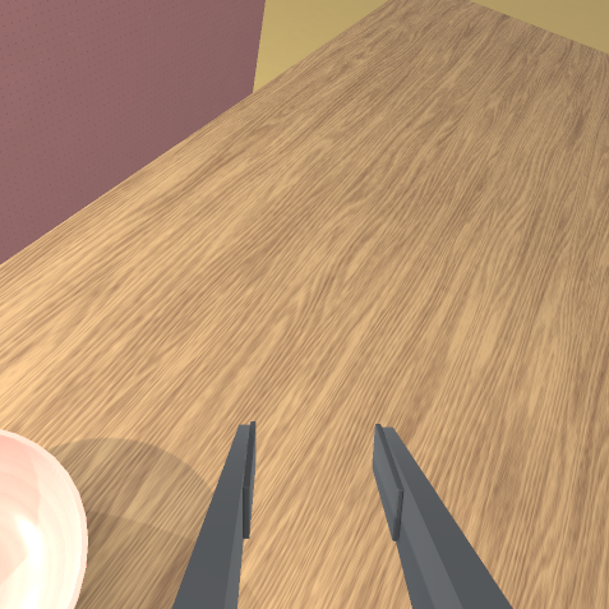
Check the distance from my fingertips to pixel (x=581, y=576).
The fingertips are 0.335 meters from pixel (x=581, y=576).
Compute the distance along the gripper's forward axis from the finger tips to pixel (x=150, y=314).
Around 0.304 meters to go.
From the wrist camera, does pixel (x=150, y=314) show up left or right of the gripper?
Left, as far as I can tell.
